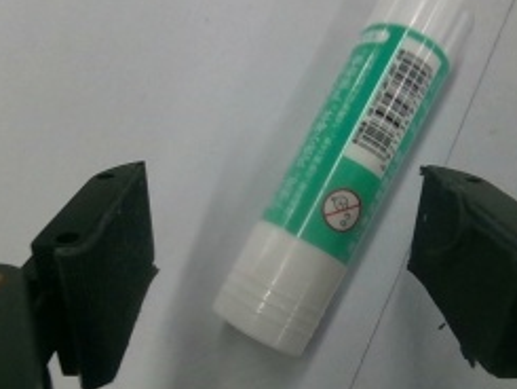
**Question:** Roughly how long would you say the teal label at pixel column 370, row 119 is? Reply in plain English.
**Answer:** Probably 5.6 centimetres.

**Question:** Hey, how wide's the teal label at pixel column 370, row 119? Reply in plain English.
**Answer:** Close to 2.3 centimetres.

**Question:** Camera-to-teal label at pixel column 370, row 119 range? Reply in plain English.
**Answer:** About 10.8 centimetres.

